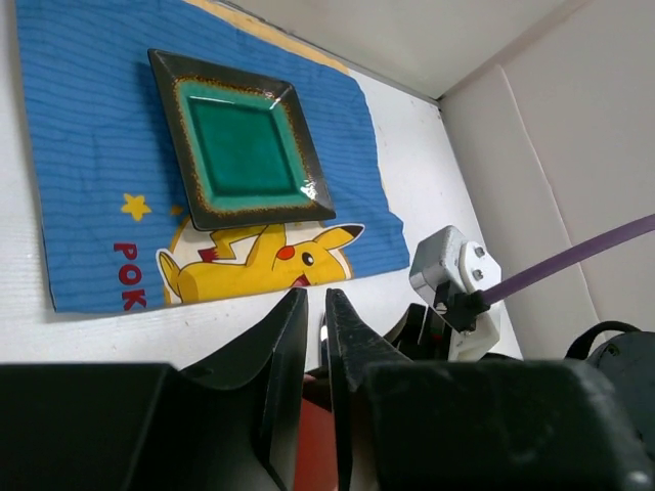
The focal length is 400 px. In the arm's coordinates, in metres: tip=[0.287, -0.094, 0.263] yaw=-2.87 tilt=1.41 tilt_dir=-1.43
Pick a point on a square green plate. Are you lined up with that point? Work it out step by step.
Square green plate: pixel (237, 125)
Going straight down, the gripper lands at: (120, 382)
Gap right in the image ≈ 0.062 m
Gap up in the image ≈ 0.307 m
Image right, in the arm's axes = (cos(yaw), sin(yaw)) = (cos(-2.87), sin(-2.87)) = (-0.963, -0.268)
Image up, in the arm's axes = (-sin(yaw), cos(yaw)) = (0.268, -0.963)
Move = gap right · image right + gap up · image up = 0.062 · (-0.963, -0.268) + 0.307 · (0.268, -0.963) = (0.023, -0.312) m
Target = tip + move = (0.287, -0.094) + (0.023, -0.312) = (0.310, -0.406) m
Distance to move = √(0.023² + (-0.312)²) = 0.313 m
Lined up (within 0.02 m)? 0.313 ≥ 0.02, so no
